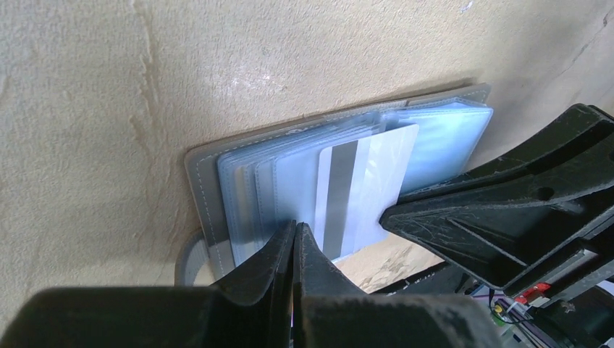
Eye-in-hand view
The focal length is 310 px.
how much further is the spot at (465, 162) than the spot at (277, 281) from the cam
about 4.0 inches
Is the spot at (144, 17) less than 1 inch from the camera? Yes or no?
no
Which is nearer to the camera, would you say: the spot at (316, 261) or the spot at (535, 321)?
the spot at (316, 261)
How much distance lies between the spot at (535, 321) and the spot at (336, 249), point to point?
about 14.8 inches
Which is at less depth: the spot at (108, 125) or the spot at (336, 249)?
the spot at (108, 125)
